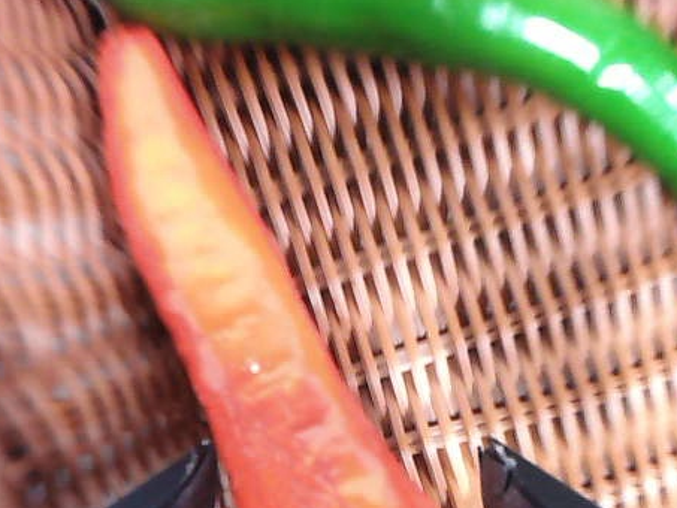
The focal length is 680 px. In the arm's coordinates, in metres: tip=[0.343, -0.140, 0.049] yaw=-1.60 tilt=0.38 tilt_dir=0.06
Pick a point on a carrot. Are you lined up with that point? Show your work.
Carrot: pixel (263, 416)
Going straight down, the gripper lands at: (350, 463)
Gap right in the image ≈ -0.015 m
Gap up in the image ≈ 0.010 m
Image right, in the arm's axes = (cos(yaw), sin(yaw)) = (cos(-1.60), sin(-1.60)) = (-0.029, -1.000)
Image up, in the arm's axes = (-sin(yaw), cos(yaw)) = (1.000, -0.029)
Move = gap right * image right + gap up * image up = -0.015 * (-0.029, -1.000) + 0.010 * (1.000, -0.029) = (0.010, 0.015) m
New position = tip + move = (0.343, -0.140) + (0.010, 0.015) = (0.353, -0.125) m
Distance to move = sqrt(0.010^2 + 0.015^2) = 0.018 m
Lined up (within 0.02 m)? 0.018 < 0.02, so yes
